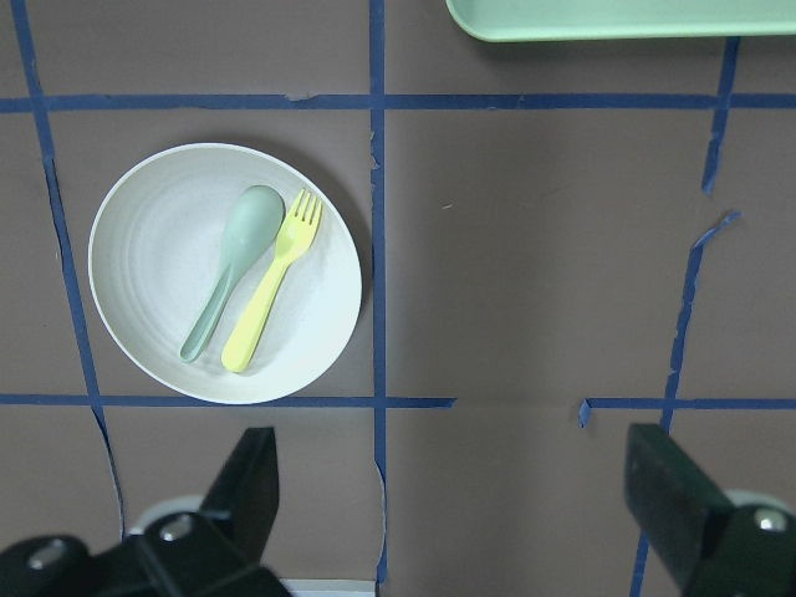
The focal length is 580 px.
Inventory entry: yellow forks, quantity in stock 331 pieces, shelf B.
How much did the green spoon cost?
The photo doesn't show what the green spoon cost.
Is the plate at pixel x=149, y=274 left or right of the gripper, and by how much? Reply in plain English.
The left/right gap between the gripper fingers and the plate at pixel x=149, y=274 measures 21.4 cm to the left.
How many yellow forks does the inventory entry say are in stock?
The entry says there are 331 pieces in stock.
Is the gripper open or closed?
open
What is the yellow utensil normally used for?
picking up and eating food
